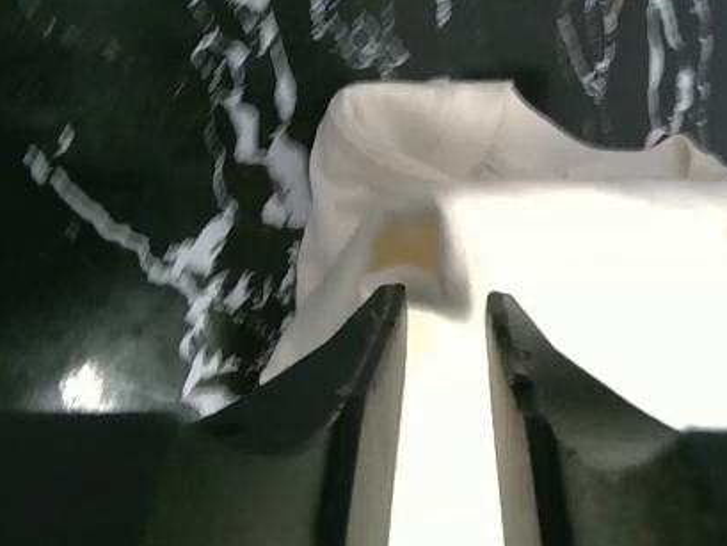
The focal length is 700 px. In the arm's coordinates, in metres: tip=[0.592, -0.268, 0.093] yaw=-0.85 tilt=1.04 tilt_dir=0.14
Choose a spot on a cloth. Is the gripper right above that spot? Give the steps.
Cloth: at (477, 166)
Spot straight below the gripper: (276, 269)
Offset right in the image ≈ 0.066 m
Offset up in the image ≈ 0.031 m
Image right, in the arm's axes = (cos(yaw), sin(yaw)) = (cos(-0.85), sin(-0.85)) = (0.660, -0.751)
Image up, in the arm's axes = (-sin(yaw), cos(yaw)) = (0.751, 0.660)
Move = offset right * image right + offset up * image up = 0.066 * (0.660, -0.751) + 0.031 * (0.751, 0.660) = (0.067, -0.029) m
Target = tip + move = (0.592, -0.268) + (0.067, -0.029) = (0.659, -0.297) m
Distance to move = sqrt(0.067^2 + (-0.029)^2) = 0.073 m
Lined up (within 0.02 m)? 0.073 >= 0.02, so no
